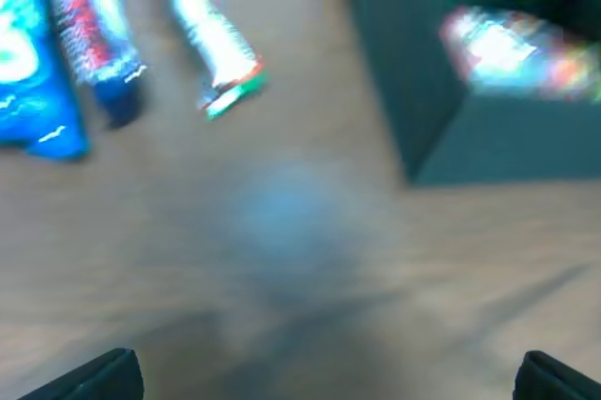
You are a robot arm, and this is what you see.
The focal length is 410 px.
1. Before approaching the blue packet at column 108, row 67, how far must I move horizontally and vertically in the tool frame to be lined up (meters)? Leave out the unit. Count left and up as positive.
+0.111, +0.054
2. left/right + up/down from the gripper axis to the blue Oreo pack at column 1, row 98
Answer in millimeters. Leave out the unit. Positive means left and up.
+147, +44
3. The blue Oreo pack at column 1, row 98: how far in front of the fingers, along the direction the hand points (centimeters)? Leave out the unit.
12.1
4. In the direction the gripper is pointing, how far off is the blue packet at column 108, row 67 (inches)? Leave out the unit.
6.0
